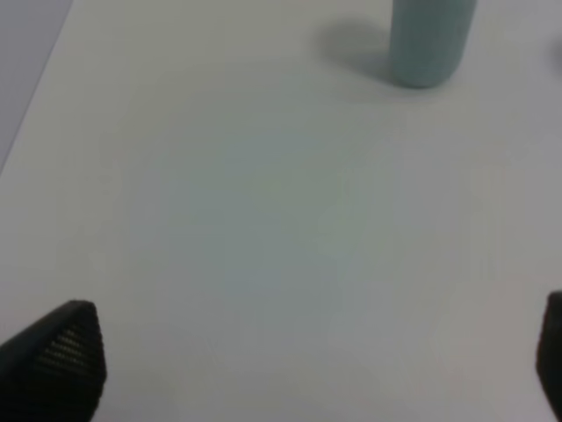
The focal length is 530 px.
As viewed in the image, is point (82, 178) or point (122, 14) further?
point (122, 14)

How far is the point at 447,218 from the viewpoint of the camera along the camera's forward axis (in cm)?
38.0

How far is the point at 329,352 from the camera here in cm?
32.6

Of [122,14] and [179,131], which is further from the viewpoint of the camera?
[122,14]

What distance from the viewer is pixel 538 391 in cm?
30.1

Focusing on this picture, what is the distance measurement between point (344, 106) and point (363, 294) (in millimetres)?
183

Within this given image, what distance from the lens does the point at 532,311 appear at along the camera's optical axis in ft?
1.087

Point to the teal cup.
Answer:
(429, 39)

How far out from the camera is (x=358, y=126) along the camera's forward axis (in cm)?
44.6

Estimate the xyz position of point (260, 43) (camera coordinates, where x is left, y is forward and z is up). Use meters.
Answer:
(0.020, 0.530, 0.162)

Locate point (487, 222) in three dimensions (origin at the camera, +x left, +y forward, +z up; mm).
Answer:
(-145, 375, -11)

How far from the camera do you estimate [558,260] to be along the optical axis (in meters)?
0.351

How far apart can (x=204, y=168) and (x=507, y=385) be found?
0.264 m

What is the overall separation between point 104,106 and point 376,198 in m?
0.264

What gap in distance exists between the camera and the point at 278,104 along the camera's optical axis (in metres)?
0.472

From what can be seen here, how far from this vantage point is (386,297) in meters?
0.346

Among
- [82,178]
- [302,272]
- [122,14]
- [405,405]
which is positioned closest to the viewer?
[405,405]

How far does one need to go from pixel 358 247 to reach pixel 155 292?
0.142 meters
